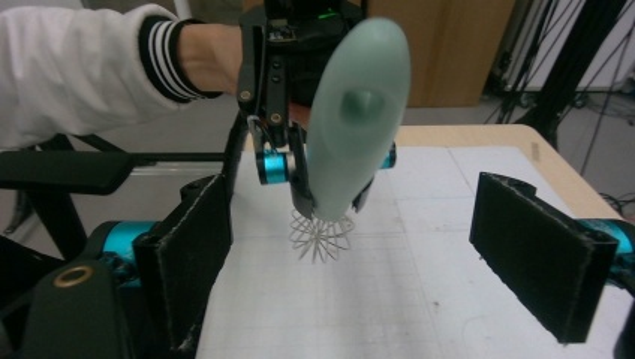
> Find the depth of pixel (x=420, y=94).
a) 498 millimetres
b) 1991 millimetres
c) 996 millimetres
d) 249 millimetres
b)
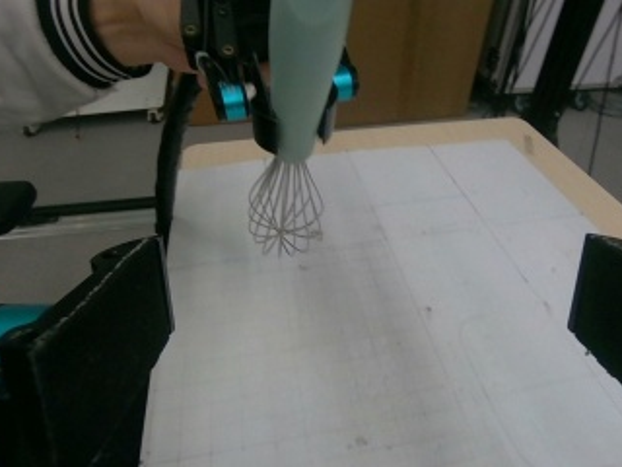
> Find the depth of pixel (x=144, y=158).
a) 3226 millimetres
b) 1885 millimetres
b)
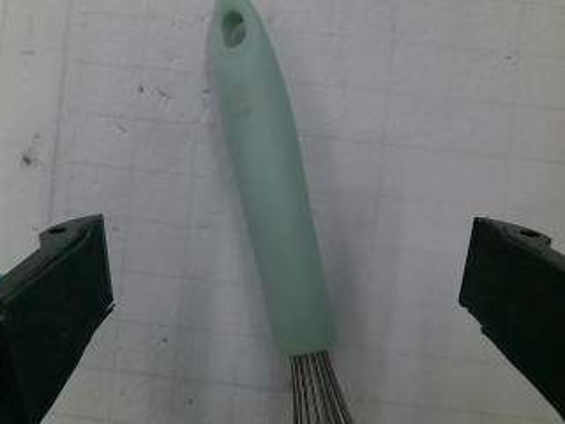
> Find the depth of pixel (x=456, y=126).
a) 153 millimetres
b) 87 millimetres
a)
